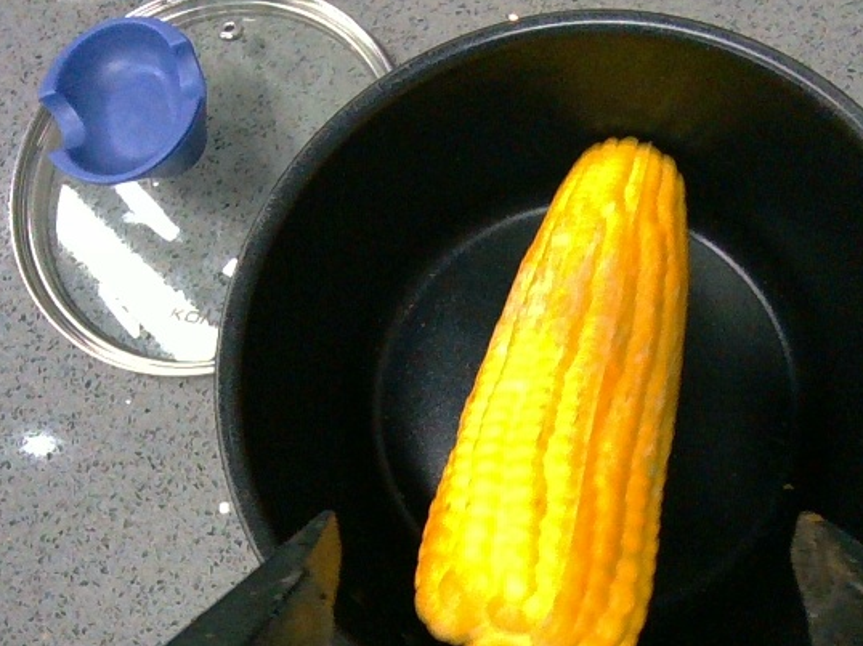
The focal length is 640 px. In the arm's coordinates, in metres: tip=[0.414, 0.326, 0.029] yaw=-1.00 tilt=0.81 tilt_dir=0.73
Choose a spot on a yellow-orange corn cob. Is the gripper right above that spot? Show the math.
Yellow-orange corn cob: at (534, 577)
Going straight down, the gripper lands at: (567, 538)
Offset right in the image ≈ -0.008 m
Offset up in the image ≈ -0.008 m
Image right, in the arm's axes = (cos(yaw), sin(yaw)) = (cos(-1.00), sin(-1.00)) = (0.540, -0.841)
Image up, in the arm's axes = (-sin(yaw), cos(yaw)) = (0.841, 0.540)
Move = offset right × image right + offset up × image up = -0.008 × (0.540, -0.841) + (-0.008) × (0.841, 0.540) = (-0.011, 0.002) m
Goal = tip + move = (0.414, 0.326) + (-0.011, 0.002) = (0.403, 0.328) m
Length of the move = √((-0.011)² + 0.002²) = 0.011 m
Lined up (within 0.02 m)? 0.011 < 0.02, so yes
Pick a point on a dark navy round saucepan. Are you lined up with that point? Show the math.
Dark navy round saucepan: at (830, 404)
Going straight down, the gripper lands at: (567, 538)
Offset right in the image ≈ 0.079 m
Offset up in the image ≈ 0.043 m
Image right, in the arm's axes = (cos(yaw), sin(yaw)) = (cos(-1.00), sin(-1.00)) = (0.540, -0.841)
Image up, in the arm's axes = (-sin(yaw), cos(yaw)) = (0.841, 0.540)
Move = offset right × image right + offset up × image up = 0.079 × (0.540, -0.841) + 0.043 × (0.841, 0.540) = (0.079, -0.043) m
Goal = tip + move = (0.414, 0.326) + (0.079, -0.043) = (0.493, 0.283) m
Length of the move = √(0.079² + (-0.043)²) = 0.090 m
Lined up (within 0.02 m)? 0.090 ≥ 0.02, so no
